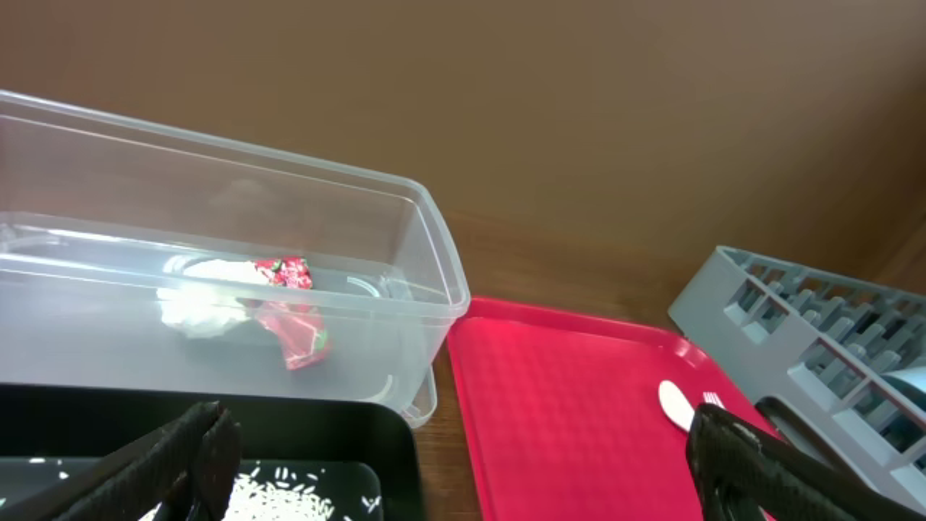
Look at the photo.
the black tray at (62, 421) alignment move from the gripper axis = Left by 18.8 centimetres, down by 9.1 centimetres.
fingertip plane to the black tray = 9.2 centimetres.
